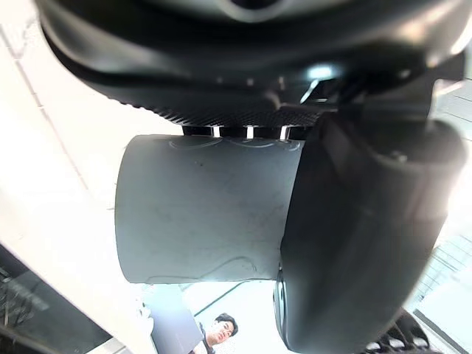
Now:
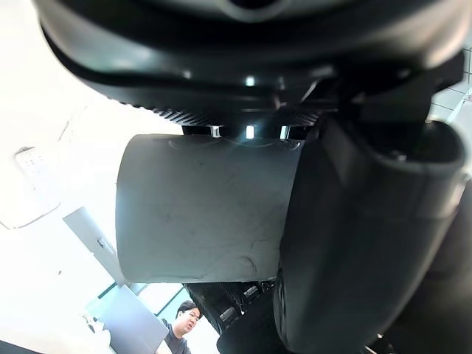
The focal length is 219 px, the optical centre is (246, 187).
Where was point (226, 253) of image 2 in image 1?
moved
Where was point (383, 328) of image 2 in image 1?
on the gripper
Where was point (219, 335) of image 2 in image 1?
out of view
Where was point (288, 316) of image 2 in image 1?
on the gripper
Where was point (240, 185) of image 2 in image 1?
moved
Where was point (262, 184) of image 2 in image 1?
moved
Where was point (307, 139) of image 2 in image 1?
on the gripper
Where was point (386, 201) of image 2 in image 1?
on the gripper
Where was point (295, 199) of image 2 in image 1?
on the gripper
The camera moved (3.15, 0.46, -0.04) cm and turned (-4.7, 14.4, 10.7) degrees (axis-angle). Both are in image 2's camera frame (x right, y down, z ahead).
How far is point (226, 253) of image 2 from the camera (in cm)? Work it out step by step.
Same point in image 1: it moved, so can't triangulate
Depth ≈ 7.5 cm
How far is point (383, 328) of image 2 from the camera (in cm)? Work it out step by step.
Same point in image 1: it moves with the camera, so can't triangulate
Depth ≈ 5.5 cm
